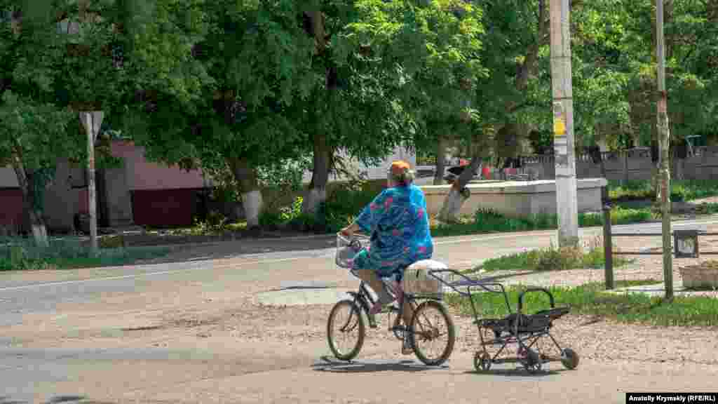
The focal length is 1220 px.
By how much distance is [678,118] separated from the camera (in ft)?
141

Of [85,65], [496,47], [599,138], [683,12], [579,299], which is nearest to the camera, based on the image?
[579,299]

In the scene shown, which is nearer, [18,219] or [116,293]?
[116,293]

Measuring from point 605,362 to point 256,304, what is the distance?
7111mm

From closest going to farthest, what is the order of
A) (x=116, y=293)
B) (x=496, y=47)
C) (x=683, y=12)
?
(x=116, y=293) → (x=496, y=47) → (x=683, y=12)

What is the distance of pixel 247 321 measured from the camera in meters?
15.1

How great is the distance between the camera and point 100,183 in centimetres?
4147

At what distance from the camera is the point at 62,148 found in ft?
94.2

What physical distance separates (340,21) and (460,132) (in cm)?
660

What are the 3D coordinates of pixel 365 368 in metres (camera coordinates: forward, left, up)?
(10.98, -0.06, -1.50)

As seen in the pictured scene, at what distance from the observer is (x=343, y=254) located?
37.2 ft

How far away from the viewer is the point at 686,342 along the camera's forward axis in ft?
37.6

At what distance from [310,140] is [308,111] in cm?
145

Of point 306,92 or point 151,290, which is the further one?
point 306,92

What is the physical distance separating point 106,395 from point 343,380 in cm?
195

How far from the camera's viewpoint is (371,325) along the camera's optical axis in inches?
440

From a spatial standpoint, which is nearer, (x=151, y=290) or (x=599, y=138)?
(x=151, y=290)

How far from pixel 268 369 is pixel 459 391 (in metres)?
2.47

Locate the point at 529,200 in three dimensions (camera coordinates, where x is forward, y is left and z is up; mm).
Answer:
(35531, -4960, 51)

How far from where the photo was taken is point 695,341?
11453mm

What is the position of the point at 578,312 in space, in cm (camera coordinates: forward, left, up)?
(1388, -250, -126)

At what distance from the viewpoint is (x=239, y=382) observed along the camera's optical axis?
34.0ft

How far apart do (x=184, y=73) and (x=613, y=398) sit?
70.6 ft
